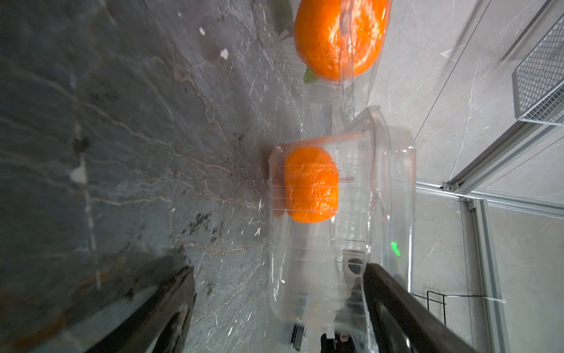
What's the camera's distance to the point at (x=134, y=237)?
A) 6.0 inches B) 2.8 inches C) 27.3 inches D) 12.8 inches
B
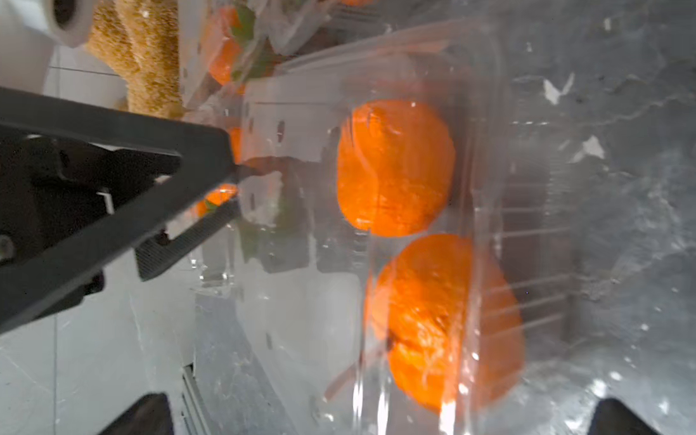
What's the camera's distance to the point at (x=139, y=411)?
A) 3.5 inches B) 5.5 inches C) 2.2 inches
A
